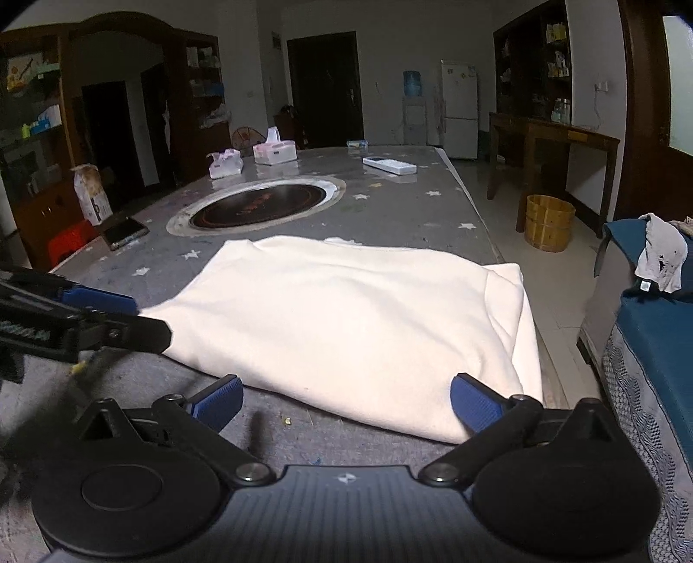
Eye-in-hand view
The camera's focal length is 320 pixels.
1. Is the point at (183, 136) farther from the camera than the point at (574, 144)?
yes
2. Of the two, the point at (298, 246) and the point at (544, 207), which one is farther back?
The point at (544, 207) is deeper.
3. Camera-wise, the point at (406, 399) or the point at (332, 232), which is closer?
The point at (406, 399) sits closer.
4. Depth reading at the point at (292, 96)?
I'd estimate 4.20 metres.
